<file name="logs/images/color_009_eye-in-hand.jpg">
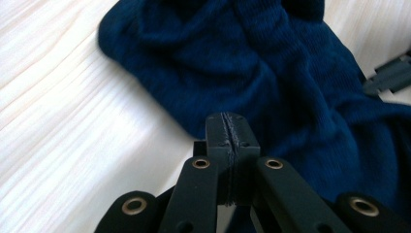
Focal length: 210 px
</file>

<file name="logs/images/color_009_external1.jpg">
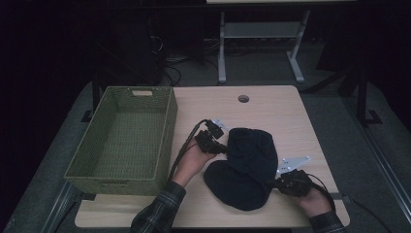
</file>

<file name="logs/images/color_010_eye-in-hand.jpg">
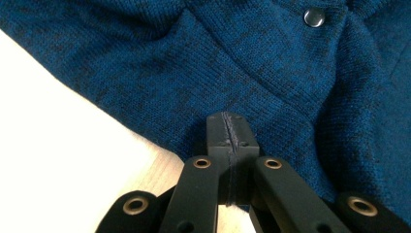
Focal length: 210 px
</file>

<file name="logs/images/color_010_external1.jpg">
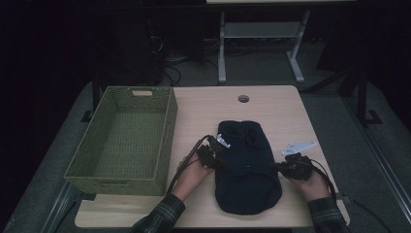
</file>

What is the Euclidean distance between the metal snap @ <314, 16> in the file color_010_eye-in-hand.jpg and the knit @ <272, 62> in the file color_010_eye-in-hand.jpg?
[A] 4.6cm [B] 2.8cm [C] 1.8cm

A

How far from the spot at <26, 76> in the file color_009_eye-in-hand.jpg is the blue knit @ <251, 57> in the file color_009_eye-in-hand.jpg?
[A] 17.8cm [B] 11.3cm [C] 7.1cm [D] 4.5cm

A

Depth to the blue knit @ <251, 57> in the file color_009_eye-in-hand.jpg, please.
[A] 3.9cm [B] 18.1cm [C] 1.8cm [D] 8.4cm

B

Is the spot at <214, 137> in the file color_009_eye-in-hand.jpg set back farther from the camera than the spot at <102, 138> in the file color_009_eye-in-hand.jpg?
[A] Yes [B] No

B

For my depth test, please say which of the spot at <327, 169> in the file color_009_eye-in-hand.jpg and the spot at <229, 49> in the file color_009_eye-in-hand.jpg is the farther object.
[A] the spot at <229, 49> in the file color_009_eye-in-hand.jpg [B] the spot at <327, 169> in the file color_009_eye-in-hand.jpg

A

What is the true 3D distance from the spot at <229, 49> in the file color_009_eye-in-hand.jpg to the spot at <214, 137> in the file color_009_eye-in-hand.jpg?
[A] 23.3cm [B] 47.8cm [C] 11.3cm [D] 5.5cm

C

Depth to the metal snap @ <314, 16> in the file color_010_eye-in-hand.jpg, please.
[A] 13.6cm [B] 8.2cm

A

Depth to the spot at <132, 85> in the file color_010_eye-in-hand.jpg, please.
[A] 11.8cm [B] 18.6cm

A

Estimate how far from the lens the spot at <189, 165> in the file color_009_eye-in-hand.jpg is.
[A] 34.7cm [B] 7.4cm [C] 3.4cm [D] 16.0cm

B

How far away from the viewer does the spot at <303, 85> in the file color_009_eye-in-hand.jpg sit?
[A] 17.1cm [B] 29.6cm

A

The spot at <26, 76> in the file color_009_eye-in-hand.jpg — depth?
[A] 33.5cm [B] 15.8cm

B

